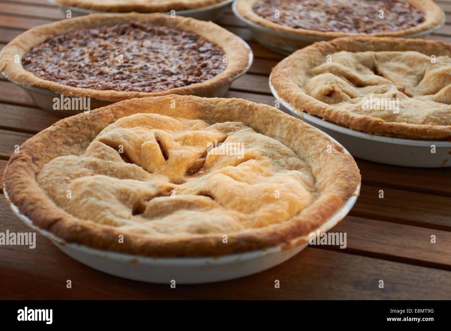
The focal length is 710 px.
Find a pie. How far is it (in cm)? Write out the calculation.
Pixel: (180, 178)
Opposite edges: (4, 178), (358, 175)
Size in the image = √((358 - 4)² + (178 - 175)²) = 354 px
Physical size ≈ 25.4 cm
Depth = focal length × physical size / size in the image = 710 × 25.4 / 354 = 50.9 cm
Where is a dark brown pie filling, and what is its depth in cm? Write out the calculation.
Pixel: (126, 58)
Opposite edges: (24, 58), (222, 58)
Size in the image = 222 - 24 = 198 px
Physical size ≈ 20.8 cm
Depth = focal length × physical size / size in the image = 710 × 20.8 / 198 = 74.6 cm
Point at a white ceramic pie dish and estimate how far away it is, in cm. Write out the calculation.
Pixel: (184, 265)
Opposite edges: (27, 224), (347, 214)
Size in the image = √((347 - 27)² + (224 - 214)²) = 320 px
Physical size ≈ 20.2 cm
Depth = focal length × physical size / size in the image = 710 × 20.2 / 320 = 44.8 cm
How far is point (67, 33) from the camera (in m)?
0.829
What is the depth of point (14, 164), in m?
0.512
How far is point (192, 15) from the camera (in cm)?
88.9
